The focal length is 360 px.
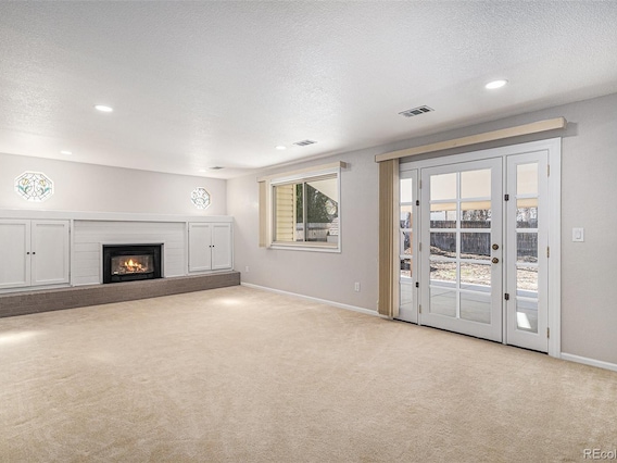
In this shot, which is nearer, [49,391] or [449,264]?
[49,391]

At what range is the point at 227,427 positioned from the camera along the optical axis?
7.35 feet

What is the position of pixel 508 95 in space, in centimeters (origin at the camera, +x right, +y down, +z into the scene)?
(181, -123, 324)

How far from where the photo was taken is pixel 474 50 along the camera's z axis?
2.45 meters

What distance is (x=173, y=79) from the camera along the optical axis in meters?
2.91

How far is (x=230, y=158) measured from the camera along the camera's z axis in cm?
594

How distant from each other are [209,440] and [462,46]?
2.96 m

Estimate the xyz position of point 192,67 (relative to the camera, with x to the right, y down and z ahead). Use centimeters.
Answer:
(-88, -124, 270)

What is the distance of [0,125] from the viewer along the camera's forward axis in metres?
4.11

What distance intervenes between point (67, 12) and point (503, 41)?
2651mm

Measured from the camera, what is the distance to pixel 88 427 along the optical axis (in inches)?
87.6

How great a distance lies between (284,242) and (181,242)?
2.15 meters

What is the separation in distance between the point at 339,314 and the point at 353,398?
8.37 feet

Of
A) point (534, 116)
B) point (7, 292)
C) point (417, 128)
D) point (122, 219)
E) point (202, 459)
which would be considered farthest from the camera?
point (122, 219)

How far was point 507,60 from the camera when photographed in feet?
8.49

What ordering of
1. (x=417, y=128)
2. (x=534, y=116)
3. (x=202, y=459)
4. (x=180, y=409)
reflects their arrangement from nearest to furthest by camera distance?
1. (x=202, y=459)
2. (x=180, y=409)
3. (x=534, y=116)
4. (x=417, y=128)

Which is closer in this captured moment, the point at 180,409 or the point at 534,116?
the point at 180,409

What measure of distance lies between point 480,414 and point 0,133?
19.4ft

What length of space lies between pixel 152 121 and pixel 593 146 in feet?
14.5

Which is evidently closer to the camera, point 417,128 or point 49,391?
point 49,391

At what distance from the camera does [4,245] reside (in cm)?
521

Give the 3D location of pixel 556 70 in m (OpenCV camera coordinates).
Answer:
(1.90, -1.23, 2.75)

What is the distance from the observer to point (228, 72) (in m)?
2.77
